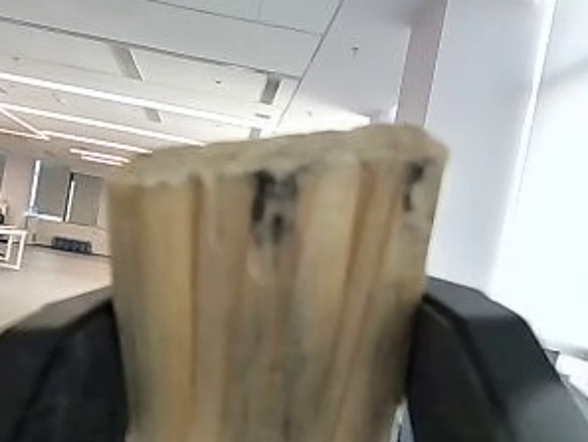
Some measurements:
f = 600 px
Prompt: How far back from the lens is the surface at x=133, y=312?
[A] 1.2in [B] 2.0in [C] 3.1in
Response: [C]

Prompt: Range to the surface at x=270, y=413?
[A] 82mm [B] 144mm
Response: [A]

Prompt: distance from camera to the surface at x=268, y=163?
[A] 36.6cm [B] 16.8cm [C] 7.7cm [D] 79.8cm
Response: [C]

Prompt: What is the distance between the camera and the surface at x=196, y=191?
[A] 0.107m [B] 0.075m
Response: [B]

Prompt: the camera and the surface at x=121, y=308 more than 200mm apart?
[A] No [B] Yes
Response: [A]

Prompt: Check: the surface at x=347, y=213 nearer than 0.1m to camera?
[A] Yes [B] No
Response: [A]

